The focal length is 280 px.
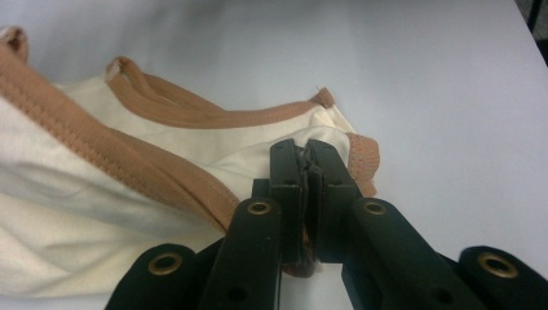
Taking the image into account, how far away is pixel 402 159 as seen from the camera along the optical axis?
0.150 meters

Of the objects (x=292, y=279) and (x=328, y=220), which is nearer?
(x=328, y=220)

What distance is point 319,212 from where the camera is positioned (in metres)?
0.080

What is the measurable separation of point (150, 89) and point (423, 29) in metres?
0.184

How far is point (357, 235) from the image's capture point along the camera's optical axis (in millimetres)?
68

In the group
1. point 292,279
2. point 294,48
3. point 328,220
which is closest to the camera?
point 328,220

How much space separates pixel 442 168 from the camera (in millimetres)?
145

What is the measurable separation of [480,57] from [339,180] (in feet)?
0.510

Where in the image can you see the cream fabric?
(97, 194)

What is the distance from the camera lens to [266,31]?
0.197m

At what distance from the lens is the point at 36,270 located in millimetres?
120

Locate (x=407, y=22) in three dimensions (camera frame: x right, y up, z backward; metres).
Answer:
(0.091, 0.089, -0.186)

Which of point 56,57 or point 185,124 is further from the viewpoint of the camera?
point 56,57

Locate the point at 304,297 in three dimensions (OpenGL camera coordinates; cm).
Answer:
(1.5, -6.7, -13.0)

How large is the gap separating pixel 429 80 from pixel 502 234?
0.091 m

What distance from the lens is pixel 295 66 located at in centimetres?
18.2

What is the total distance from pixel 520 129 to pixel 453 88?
0.131 ft

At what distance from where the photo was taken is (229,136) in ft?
0.543
